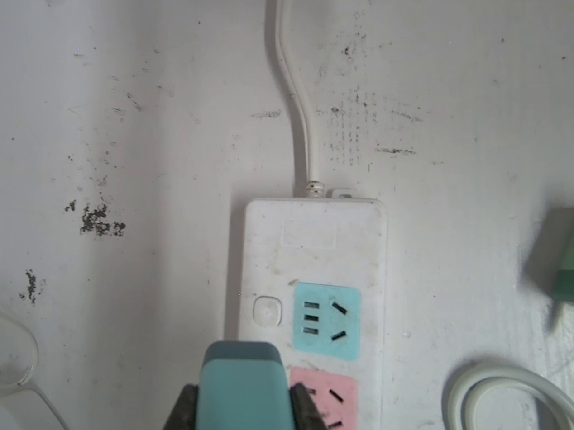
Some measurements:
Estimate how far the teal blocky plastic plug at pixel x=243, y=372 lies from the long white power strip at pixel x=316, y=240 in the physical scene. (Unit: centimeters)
Approx. 9.3 cm

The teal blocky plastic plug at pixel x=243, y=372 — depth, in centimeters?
Approx. 8.6 cm

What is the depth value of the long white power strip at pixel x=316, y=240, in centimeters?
Approx. 17.0 cm

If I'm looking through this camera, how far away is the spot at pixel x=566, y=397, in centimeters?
Approx. 16.4 cm

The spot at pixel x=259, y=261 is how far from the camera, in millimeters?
Approx. 175 mm

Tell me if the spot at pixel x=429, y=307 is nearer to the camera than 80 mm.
No

